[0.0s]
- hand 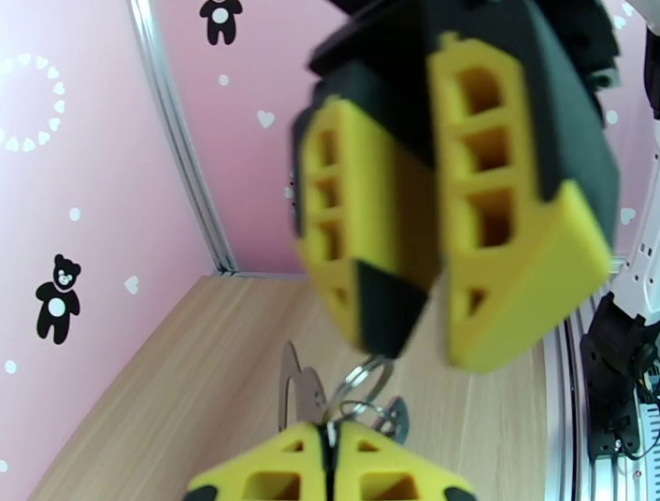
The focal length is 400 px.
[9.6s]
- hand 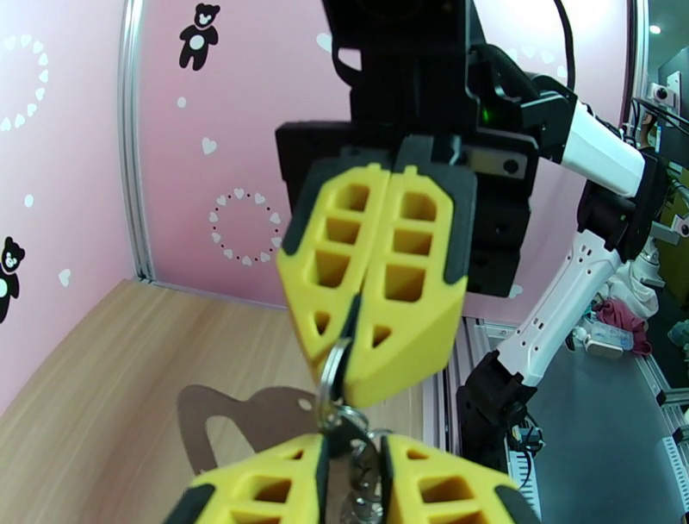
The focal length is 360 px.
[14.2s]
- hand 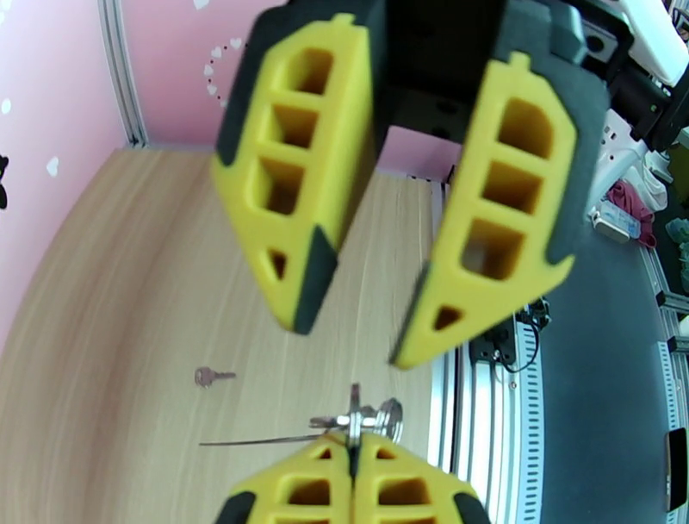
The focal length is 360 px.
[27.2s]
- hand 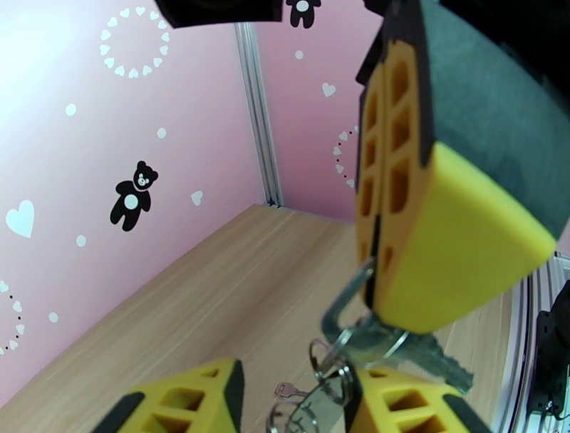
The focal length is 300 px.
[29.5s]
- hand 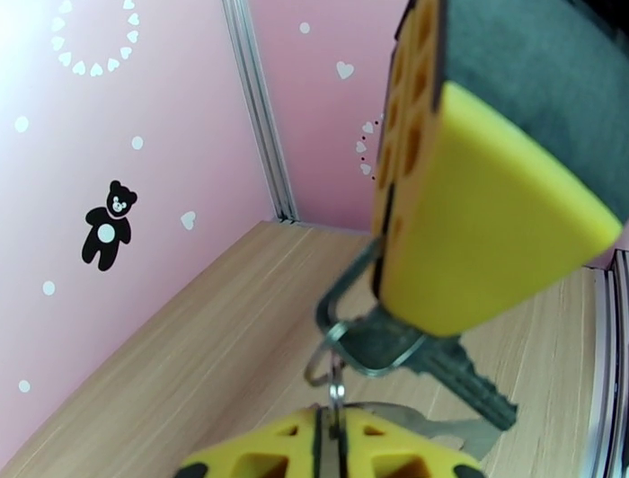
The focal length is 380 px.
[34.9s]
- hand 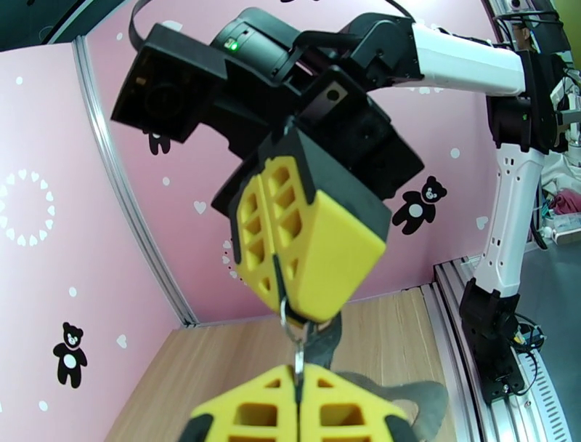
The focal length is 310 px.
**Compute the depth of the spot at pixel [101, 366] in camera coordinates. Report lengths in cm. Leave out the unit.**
55

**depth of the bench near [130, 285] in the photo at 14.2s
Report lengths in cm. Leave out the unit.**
47

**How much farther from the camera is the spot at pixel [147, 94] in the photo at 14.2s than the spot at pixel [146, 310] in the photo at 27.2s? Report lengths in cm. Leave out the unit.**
10

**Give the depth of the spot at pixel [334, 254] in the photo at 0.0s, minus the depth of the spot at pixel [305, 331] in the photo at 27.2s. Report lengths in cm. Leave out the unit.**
-35

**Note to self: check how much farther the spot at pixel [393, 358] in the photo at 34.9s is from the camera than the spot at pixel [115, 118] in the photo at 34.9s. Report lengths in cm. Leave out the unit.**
38

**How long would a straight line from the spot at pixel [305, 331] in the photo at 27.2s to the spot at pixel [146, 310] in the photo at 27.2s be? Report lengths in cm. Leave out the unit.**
32

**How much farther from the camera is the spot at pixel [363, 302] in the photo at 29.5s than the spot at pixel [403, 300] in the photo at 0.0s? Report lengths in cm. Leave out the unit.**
46

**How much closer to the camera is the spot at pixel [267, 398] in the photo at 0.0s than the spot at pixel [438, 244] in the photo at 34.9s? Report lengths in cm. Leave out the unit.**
15

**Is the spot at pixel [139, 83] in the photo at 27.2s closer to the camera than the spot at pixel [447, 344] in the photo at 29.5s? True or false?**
False

